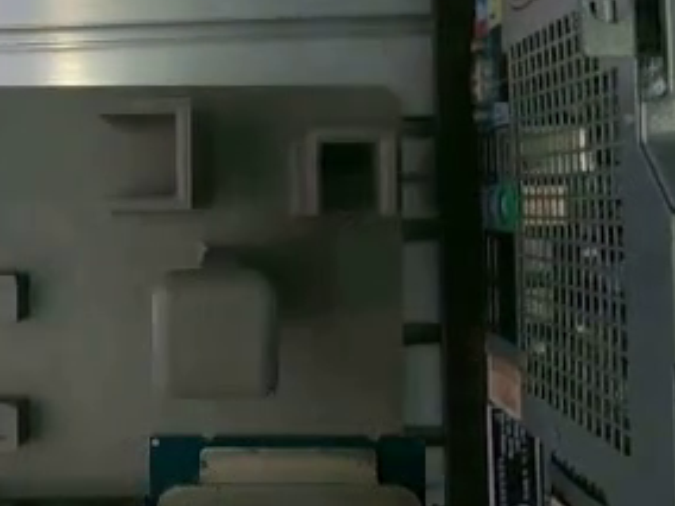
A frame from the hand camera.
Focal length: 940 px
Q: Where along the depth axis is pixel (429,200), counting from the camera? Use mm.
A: It's roughly 367 mm from the lens.
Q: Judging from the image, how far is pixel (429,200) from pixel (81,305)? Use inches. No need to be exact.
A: The distance is about 5 in.
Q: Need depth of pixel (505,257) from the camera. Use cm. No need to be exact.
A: 33 cm from the camera.
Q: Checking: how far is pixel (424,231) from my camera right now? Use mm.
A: 368 mm or so.
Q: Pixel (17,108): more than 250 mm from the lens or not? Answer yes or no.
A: yes
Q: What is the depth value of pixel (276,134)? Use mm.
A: I'd say 354 mm.
